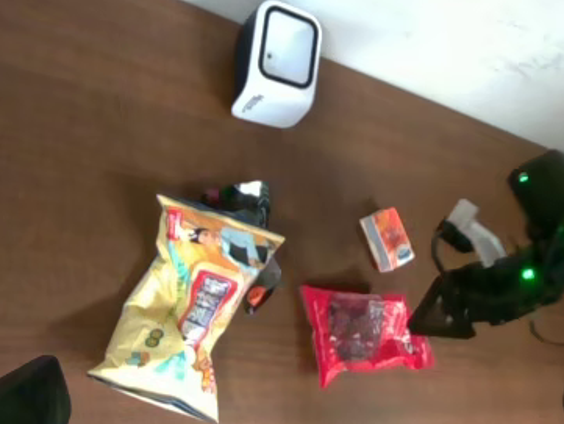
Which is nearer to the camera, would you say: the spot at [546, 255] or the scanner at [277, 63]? The spot at [546, 255] is nearer.
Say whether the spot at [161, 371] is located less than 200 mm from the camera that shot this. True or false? false
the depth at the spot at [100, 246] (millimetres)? Close to 492 mm.
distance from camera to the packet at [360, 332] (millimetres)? Roughly 573 mm.
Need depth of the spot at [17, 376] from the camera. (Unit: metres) Close to 0.086 m.
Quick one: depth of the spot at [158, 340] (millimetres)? About 443 mm.
